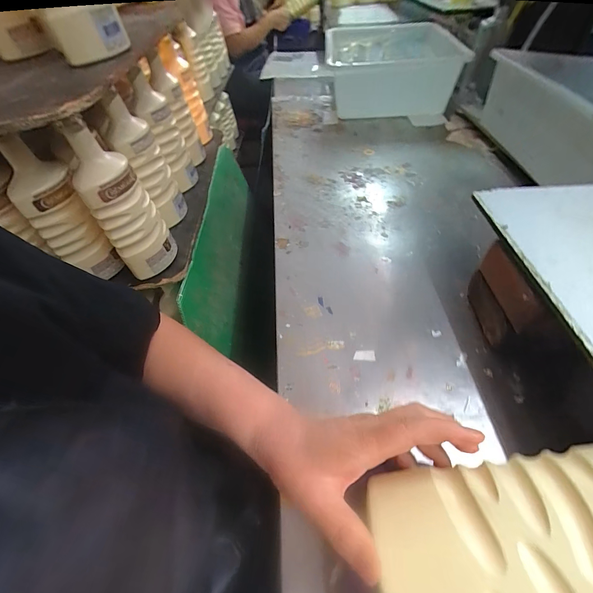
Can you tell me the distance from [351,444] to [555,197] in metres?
0.418

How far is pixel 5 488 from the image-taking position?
15.6cm

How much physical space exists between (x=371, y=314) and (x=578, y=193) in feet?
1.019

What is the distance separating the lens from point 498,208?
40.8 cm

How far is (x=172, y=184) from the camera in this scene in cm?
55.4

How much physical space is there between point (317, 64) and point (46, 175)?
2.104 ft

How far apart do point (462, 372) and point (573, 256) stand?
0.178 metres

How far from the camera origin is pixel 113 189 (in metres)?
0.408

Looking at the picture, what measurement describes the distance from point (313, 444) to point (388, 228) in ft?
1.502

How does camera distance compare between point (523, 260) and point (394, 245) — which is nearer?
point (523, 260)

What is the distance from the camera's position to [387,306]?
0.479 meters

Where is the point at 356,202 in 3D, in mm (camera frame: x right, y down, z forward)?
(123, -193, 644)

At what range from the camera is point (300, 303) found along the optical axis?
48.9cm

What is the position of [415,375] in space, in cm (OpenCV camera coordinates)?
(15.1, 10.1, 40.1)

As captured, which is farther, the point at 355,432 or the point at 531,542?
the point at 355,432

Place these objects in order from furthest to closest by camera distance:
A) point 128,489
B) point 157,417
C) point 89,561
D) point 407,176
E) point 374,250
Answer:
1. point 407,176
2. point 374,250
3. point 157,417
4. point 128,489
5. point 89,561

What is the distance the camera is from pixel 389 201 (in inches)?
25.10

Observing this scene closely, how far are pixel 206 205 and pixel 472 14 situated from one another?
0.597 meters

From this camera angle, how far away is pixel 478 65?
833 mm

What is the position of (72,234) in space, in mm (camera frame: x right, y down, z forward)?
(-323, -89, 455)

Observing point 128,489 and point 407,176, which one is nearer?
point 128,489

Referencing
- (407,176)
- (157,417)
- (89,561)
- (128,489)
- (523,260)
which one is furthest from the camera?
(407,176)

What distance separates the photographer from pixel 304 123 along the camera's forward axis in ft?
2.609
